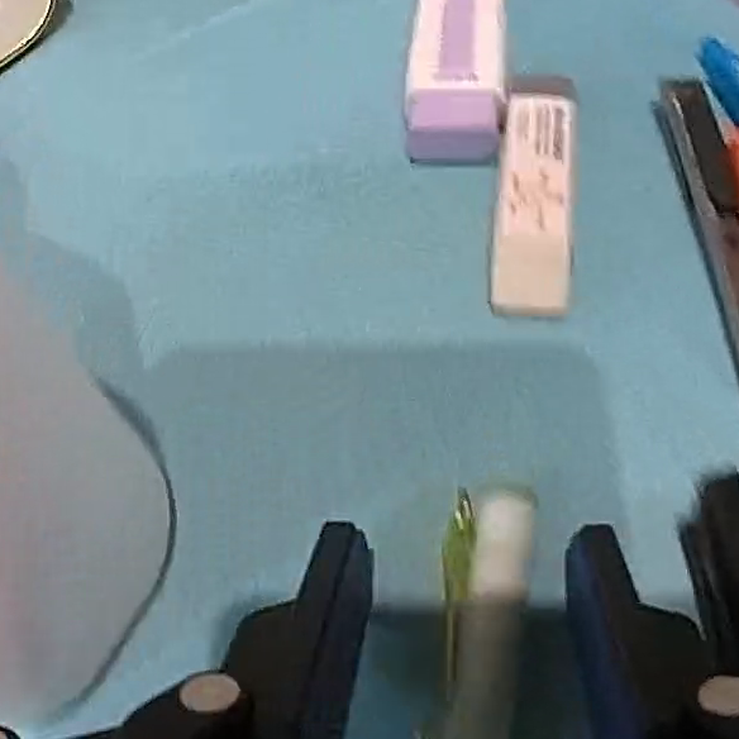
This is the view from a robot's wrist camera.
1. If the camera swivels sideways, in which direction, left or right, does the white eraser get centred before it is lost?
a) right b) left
a) right
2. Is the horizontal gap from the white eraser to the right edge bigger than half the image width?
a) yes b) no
b) no
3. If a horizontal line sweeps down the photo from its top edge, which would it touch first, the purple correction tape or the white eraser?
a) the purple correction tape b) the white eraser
a) the purple correction tape
